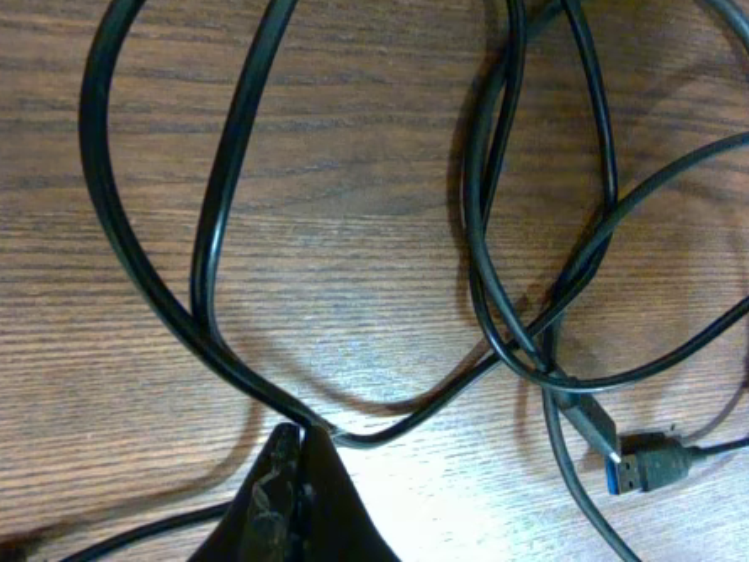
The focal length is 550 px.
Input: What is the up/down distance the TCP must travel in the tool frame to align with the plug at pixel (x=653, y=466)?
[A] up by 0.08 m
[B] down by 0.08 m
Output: [B]
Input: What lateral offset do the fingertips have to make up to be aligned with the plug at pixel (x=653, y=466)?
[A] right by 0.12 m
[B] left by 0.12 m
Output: [A]
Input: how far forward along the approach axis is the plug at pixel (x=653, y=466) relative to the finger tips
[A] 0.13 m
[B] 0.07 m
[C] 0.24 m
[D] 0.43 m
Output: [B]
